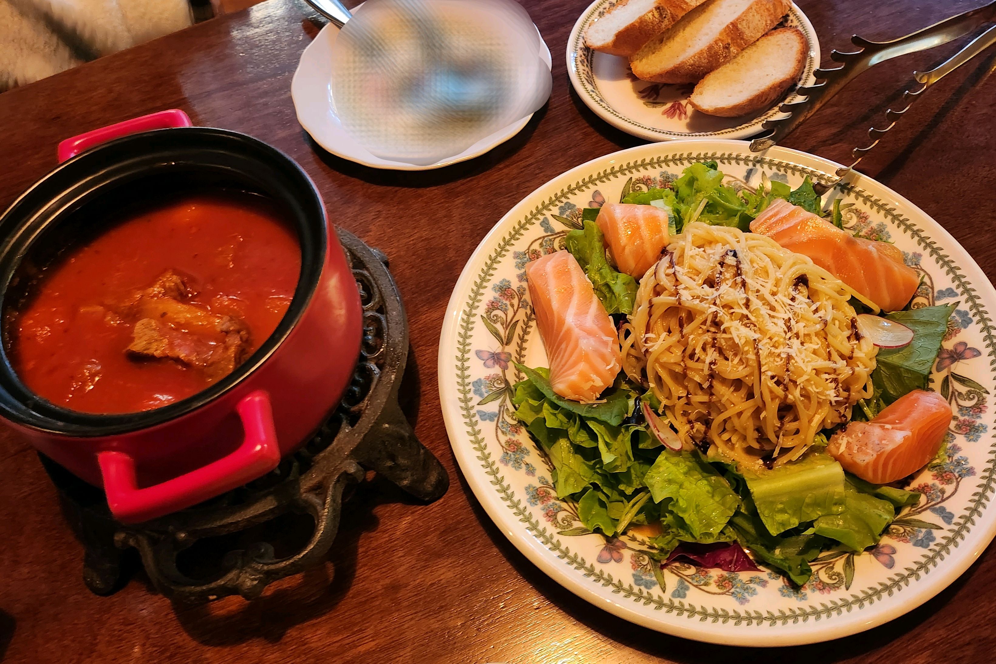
Question: Next: overall length of the slice of raw salmon at (x=842, y=254).
Answer: 8.2 centimeters

Question: The slice of raw salmon at (x=842, y=254) or the cast iron trivet stand at (x=290, y=481): which one is farther away from the camera?
Answer: The slice of raw salmon

